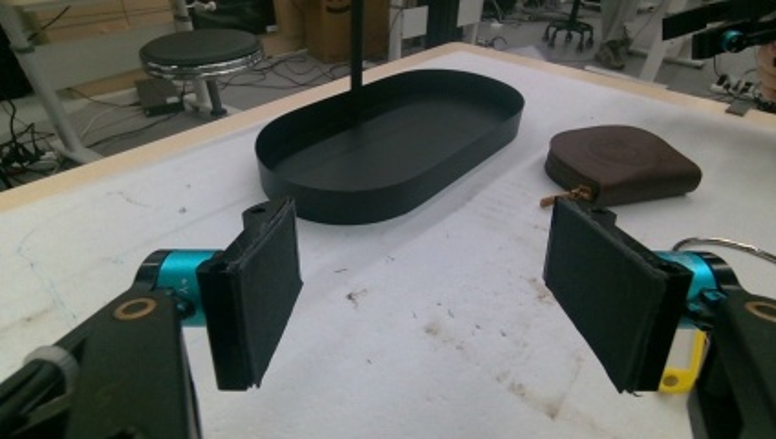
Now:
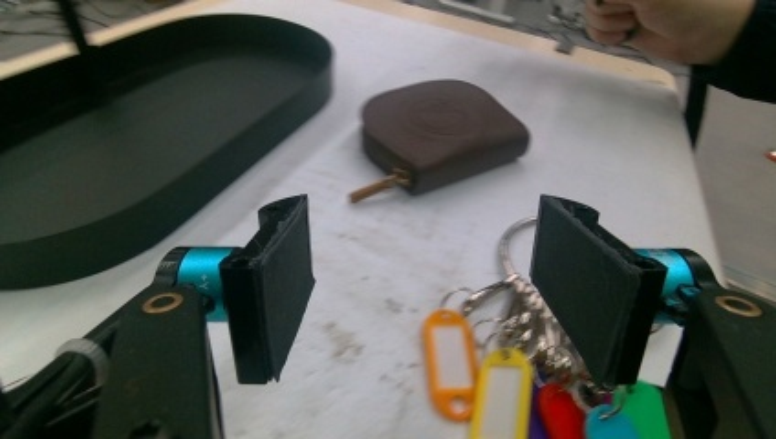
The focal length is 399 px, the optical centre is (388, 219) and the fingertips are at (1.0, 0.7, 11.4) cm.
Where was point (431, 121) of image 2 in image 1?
[610, 154]
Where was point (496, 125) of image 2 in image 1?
[669, 162]
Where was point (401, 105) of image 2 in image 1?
[583, 140]
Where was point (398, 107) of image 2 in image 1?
[580, 141]
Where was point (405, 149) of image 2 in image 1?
[589, 170]
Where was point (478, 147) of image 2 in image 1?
[652, 176]
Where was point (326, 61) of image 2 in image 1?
[519, 107]
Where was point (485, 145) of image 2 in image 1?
[659, 176]
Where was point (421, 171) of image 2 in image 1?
[603, 188]
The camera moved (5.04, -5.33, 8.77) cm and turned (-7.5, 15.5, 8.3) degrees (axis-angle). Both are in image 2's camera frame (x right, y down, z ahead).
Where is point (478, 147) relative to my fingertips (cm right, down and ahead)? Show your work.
Same point in image 1: (652, 176)
Lens distortion: small
Corrected for the turn = (652, 176) rotated by (7.5, -15.5, -8.3) degrees = (511, 104)
Shift in y = 104 − 147 = -43 px
Pixels from centre = 104 − 219 = -115 px
Depth = (focal length × move down − pixels from centre × move ahead) / shift = (399 × (-5.33) − (-115) × 8.77) / (-43) = (-2126.67 − (-1008.55)) / (-43) = -1118.12 / (-43) = 26.0 cm
Right of the camera = (x − centre x) × depth / focal length = (478 − 388) × 26.0 / 399 = 5.9 cm
Down from the camera = (y − centre y) × depth / focal length = (147 − 219) × 26.0 / 399 = -4.7 cm
Offset = (right, down, depth) − fingertips = (5.9, -4.7, 26.0) − (1.0, 0.7, 11.4) = (4.9, -5.4, 14.6) cm
Would the fingertips close on that exact spot? no
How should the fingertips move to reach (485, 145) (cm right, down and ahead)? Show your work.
Same point in image 1: (659, 176)
Lens distortion: small
Corrected for the turn = (659, 176) rotated by (7.5, -15.5, -8.3) degrees = (517, 103)
Shift in y = 103 − 145 = -42 px
Pixels from centre = 103 − 219 = -116 px
Depth = (focal length × move down − pixels from centre × move ahead) / shift = (399 × (-5.33) − (-116) × 8.77) / (-42) = (-2126.67 − (-1017.32)) / (-42) = -1109.35 / (-42) = 26.4 cm
Right of the camera = (x − centre x) × depth / focal length = (485 − 388) × 26.4 / 399 = 6.4 cm
Down from the camera = (y − centre y) × depth / focal length = (145 − 219) × 26.4 / 399 = -4.9 cm
Offset = (right, down, depth) − fingertips = (6.4, -4.9, 26.4) − (1.0, 0.7, 11.4) = (5.4, -5.6, 15.0) cm
Would the fingertips close on that exact spot? no
